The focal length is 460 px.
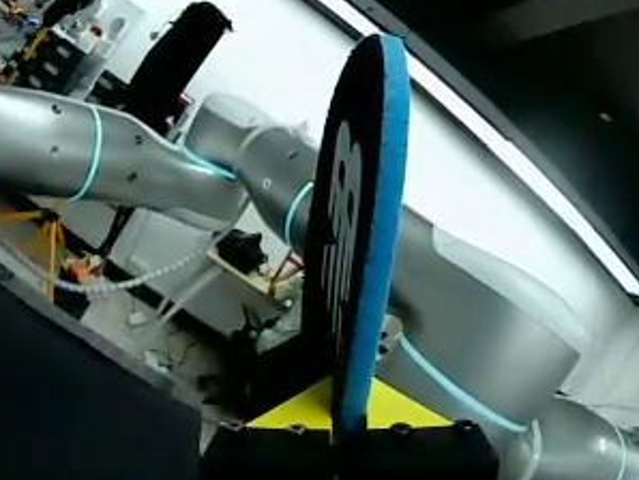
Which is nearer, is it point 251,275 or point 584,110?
point 251,275

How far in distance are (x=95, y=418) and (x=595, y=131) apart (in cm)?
384.1

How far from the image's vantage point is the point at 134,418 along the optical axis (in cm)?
75.7

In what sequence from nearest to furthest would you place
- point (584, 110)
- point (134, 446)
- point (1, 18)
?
point (134, 446) < point (1, 18) < point (584, 110)

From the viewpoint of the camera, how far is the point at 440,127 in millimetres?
3316

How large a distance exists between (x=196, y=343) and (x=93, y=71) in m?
1.956

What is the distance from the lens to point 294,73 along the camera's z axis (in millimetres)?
3056

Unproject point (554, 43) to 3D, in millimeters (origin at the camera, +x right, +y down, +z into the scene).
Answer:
(1710, -1424, 2772)

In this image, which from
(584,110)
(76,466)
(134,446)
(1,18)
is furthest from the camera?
(584,110)

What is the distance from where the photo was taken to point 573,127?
3154 mm

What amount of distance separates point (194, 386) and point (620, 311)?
420.1 centimetres

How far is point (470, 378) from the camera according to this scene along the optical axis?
283 mm

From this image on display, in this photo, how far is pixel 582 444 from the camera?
0.322 metres

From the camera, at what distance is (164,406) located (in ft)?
2.846

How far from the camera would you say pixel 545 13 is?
215.6 cm

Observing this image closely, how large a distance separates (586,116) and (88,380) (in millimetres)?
3748

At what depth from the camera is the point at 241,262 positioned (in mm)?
2745

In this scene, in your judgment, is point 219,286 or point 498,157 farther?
point 498,157

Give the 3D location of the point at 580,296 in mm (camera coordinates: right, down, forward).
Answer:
(2498, 592, 3846)

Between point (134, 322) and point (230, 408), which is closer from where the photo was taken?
point (230, 408)

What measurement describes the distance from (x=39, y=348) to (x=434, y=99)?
317.4cm

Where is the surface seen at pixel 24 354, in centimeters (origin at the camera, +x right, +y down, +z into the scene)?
(-53.1, 21.4, 67.2)

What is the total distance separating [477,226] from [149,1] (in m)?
3.060
